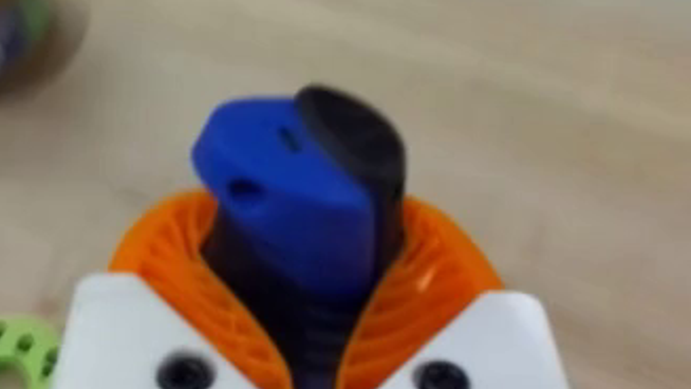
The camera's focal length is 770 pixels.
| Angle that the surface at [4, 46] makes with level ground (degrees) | 84° |
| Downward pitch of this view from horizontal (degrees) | 63° |
